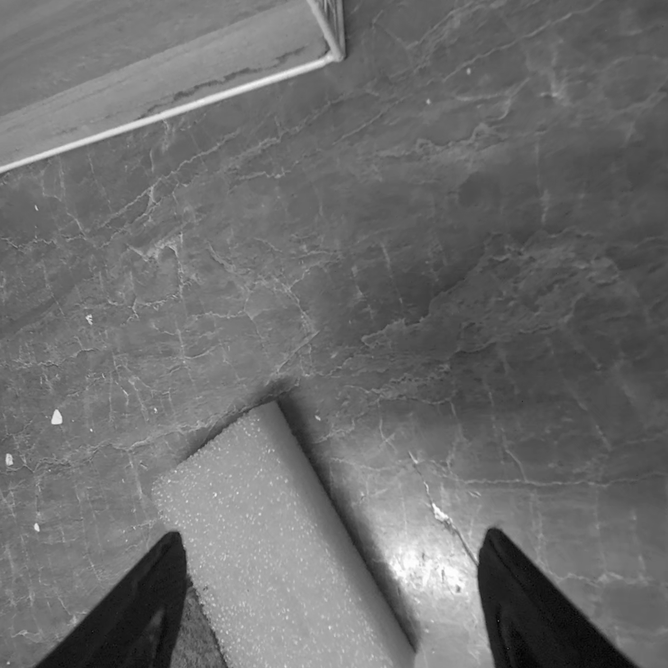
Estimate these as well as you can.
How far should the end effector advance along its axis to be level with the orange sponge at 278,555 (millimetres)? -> ~41 mm
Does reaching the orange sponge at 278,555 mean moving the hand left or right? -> Left
